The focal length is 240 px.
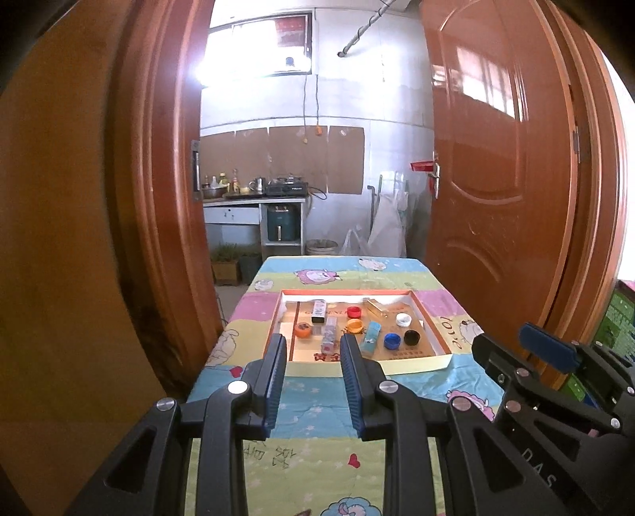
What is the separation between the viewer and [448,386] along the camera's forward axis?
30.9 cm

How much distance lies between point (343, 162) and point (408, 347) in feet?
6.82

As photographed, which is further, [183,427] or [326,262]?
[326,262]

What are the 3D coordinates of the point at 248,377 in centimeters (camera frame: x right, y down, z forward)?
(-2.6, 3.9, 8.7)

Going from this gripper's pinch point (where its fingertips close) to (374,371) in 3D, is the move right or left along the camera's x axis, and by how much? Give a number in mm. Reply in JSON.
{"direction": "right", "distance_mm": 24}

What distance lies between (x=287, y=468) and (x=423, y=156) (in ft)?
8.36

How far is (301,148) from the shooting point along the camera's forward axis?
6.739ft

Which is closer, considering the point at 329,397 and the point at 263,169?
the point at 329,397

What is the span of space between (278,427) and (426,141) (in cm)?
255.9

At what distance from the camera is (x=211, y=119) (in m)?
1.92

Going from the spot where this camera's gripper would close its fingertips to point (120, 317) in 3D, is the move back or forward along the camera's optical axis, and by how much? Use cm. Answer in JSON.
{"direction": "forward", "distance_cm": 6.7}

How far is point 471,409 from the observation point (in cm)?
6.0

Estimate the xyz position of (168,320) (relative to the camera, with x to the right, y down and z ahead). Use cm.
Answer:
(-21.0, 6.2, 29.8)

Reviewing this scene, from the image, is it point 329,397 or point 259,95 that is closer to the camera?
point 329,397

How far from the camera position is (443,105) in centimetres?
83.6

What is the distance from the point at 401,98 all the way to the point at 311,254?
179.6 cm

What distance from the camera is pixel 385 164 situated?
6.843 feet

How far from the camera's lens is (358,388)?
0.08m

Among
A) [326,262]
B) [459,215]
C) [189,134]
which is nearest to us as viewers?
[189,134]

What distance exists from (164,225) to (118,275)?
0.10 meters

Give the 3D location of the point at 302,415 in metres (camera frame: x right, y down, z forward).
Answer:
(-0.017, 0.181, 0.282)

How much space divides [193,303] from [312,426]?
0.26m

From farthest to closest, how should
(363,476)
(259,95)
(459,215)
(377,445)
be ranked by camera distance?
(259,95) → (459,215) → (377,445) → (363,476)

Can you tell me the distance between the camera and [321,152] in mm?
2064

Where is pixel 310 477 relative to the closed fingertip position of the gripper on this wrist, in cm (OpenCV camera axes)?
(-0.5, 18.4, 7.0)

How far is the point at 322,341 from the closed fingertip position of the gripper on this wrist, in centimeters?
27.2

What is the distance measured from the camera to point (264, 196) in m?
1.77
